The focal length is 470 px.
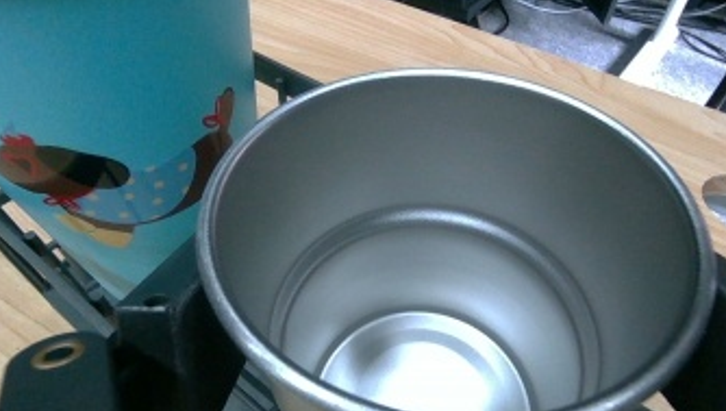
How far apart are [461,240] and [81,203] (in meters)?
0.090

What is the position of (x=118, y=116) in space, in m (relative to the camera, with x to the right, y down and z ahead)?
(-0.047, -0.017, 0.095)

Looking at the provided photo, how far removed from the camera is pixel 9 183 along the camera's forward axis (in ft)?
0.351

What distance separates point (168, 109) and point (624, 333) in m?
0.098

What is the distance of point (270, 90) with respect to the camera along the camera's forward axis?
0.326 metres

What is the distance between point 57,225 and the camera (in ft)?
0.389

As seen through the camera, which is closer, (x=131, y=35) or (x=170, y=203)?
(x=131, y=35)

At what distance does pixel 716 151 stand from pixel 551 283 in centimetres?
25.1

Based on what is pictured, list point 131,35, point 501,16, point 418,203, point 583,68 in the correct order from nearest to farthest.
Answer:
point 131,35 → point 418,203 → point 583,68 → point 501,16

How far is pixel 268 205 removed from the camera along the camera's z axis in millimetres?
91

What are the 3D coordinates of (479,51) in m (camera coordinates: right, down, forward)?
(0.089, -0.118, 0.361)

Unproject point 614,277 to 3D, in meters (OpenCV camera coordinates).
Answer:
(0.048, 0.014, 0.087)

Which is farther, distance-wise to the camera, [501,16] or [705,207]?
[501,16]

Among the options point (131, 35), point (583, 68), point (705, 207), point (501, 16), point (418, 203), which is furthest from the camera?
point (501, 16)

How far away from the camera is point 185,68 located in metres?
0.098

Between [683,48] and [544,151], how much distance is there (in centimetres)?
180.2

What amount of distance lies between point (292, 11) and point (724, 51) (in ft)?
5.522

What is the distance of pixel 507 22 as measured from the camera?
5.495 ft

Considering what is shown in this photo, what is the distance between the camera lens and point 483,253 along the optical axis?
118 millimetres

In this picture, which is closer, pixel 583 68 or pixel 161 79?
pixel 161 79

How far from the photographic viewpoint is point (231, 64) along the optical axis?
11.0cm

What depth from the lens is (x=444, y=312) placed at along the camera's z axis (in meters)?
0.131

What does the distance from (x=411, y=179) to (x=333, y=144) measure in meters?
0.023
